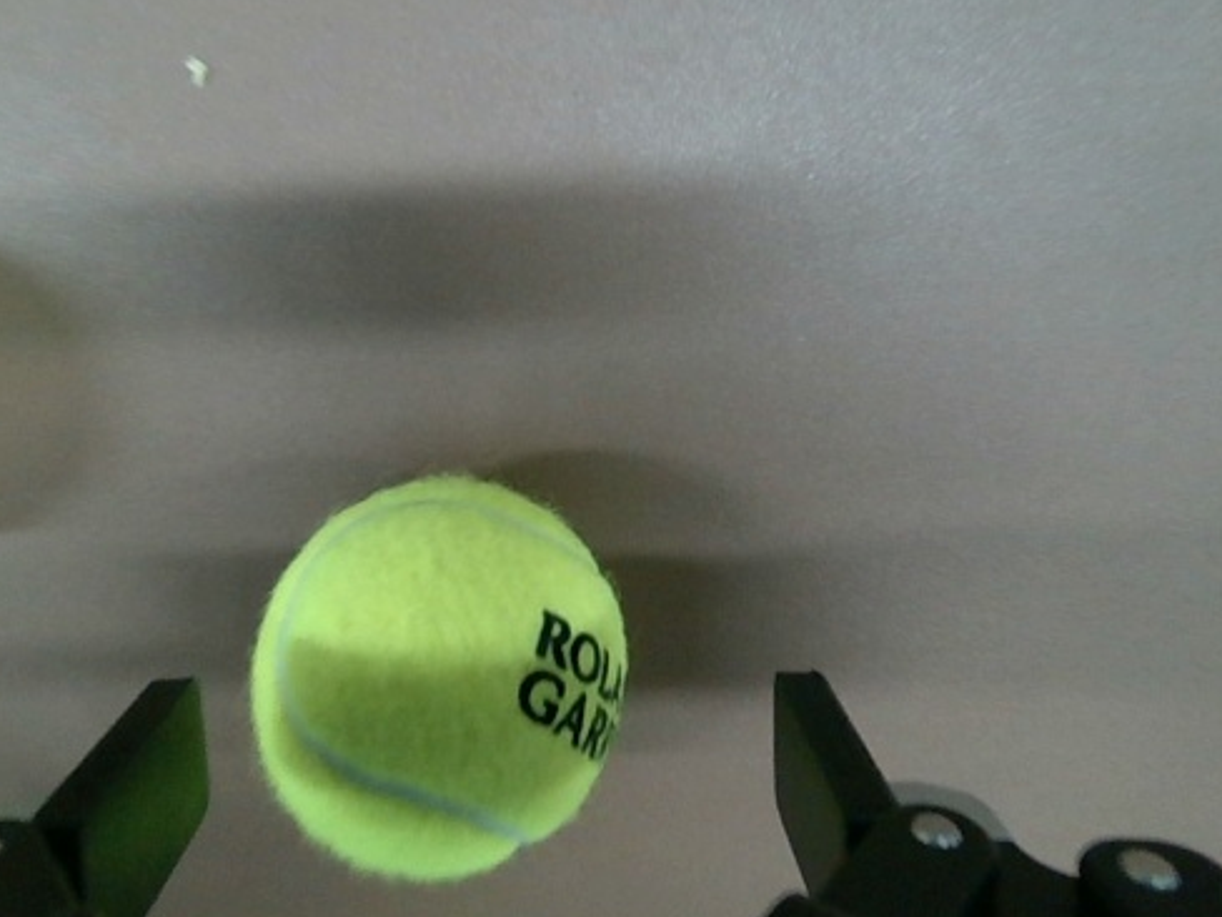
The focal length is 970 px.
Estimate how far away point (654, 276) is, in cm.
19.7
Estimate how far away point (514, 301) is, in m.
0.200
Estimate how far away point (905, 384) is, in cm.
19.6
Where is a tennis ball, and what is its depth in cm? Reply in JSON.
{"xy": [439, 655], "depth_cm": 15.6}
